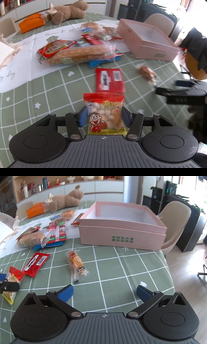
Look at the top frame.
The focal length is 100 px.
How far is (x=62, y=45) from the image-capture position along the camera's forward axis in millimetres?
228

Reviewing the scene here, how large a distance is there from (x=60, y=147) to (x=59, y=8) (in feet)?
1.84

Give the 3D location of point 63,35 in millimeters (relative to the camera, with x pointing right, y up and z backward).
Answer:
(-156, 192, -318)

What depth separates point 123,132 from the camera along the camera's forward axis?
0.427 feet

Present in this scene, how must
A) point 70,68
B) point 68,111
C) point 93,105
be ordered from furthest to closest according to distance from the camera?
point 70,68
point 68,111
point 93,105

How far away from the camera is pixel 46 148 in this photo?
43 mm

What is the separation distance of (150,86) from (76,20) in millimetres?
502

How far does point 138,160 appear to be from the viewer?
0.04 m

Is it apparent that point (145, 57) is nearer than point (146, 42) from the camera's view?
No

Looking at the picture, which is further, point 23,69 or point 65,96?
point 23,69

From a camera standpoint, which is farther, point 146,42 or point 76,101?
point 146,42

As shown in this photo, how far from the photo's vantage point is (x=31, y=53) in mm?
248

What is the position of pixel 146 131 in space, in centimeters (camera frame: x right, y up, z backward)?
(8.7, -9.2, -16.4)

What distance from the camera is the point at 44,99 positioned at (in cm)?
17.5

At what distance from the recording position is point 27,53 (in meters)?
0.24

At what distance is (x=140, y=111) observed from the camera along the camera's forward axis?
0.615 feet

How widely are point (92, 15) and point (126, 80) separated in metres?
0.54

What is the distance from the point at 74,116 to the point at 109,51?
173mm

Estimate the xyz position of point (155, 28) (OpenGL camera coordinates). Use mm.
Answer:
(260, 284, -374)

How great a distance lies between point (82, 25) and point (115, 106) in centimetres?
34.9

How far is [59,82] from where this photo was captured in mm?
202

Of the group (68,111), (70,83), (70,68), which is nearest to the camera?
(68,111)

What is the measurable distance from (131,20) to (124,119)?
1.346ft
